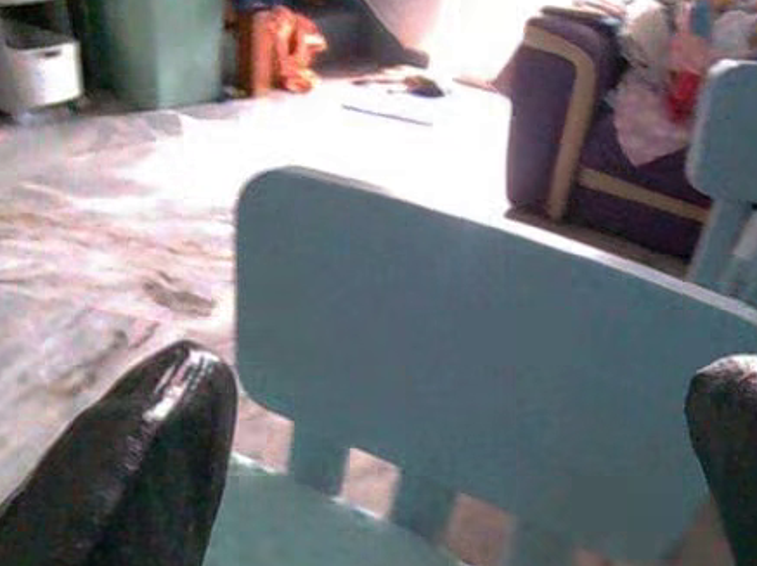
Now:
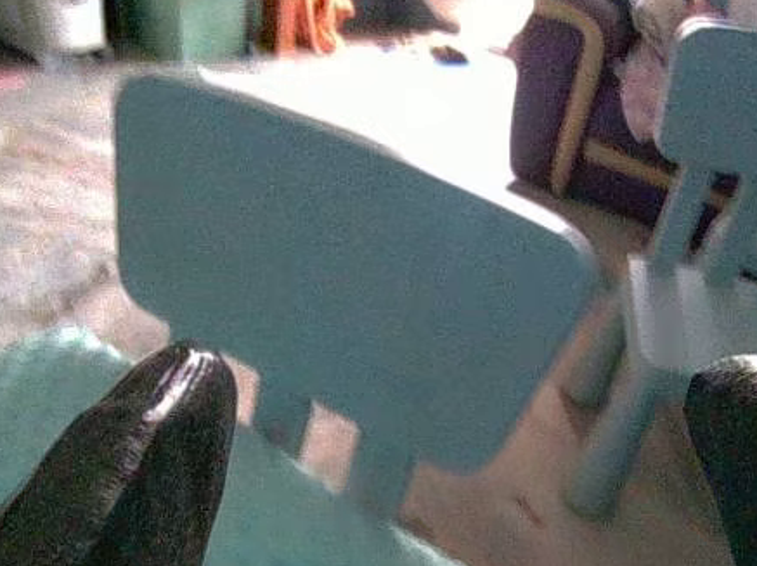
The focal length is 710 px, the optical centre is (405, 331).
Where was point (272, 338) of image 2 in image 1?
[416, 432]
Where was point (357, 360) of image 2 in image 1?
[515, 452]
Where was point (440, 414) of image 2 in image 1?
[609, 501]
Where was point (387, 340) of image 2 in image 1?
[550, 430]
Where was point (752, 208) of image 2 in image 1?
out of view
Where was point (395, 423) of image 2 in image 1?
[557, 512]
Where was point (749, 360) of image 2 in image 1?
on the gripper
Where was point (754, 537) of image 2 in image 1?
on the gripper
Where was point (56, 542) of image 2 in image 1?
on the gripper
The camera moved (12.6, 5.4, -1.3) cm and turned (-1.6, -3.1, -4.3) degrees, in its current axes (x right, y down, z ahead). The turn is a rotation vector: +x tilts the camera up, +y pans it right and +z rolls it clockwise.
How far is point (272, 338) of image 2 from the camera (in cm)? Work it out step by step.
Same point in image 1: (416, 432)
Lens distortion: small
Without the rotation = (416, 432) rotated by (1.6, 3.1, 4.3) degrees = (447, 414)
Parallax in x = 447 - 272 = 175 px
Pixels from centre = 447 - 405 = 42 px
Depth = (focal length * move right - pixels from centre * move ahead) / parallax = (710 * 12.6 - 42 * (-1.3)) / 175 = (8946 - (-54.6)) / 175 = 9000.6 / 175 = 51.4 cm
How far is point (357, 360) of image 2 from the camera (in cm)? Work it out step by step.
Same point in image 1: (515, 452)
Lens distortion: small
Without the rotation = (515, 452) rotated by (1.6, 3.1, 4.3) degrees = (545, 442)
Parallax in x = 545 - 357 = 188 px
Pixels from centre = 545 - 405 = 140 px
Depth = (focal length * move right - pixels from centre * move ahead) / parallax = (710 * 12.6 - 140 * (-1.3)) / 188 = (8946 - (-182)) / 188 = 9128 / 188 = 48.6 cm
